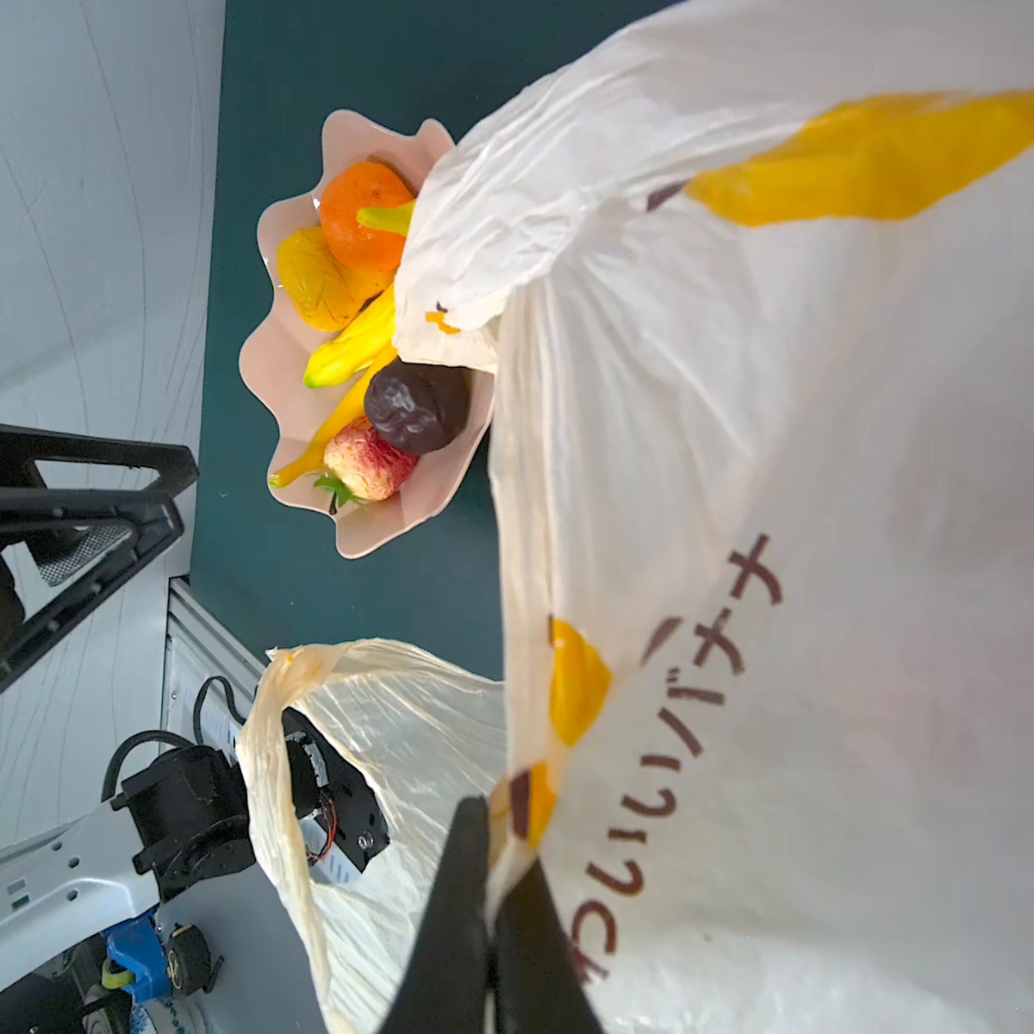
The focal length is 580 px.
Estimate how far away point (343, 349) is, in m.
0.42
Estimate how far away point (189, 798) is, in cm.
40.5
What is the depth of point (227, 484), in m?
0.64
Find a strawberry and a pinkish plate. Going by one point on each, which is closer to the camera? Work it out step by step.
Strawberry: at (371, 468), depth ≈ 38.5 cm
Pinkish plate: at (280, 342), depth ≈ 44.8 cm
Depths: 38.5 < 44.8
Closer to the camera: strawberry
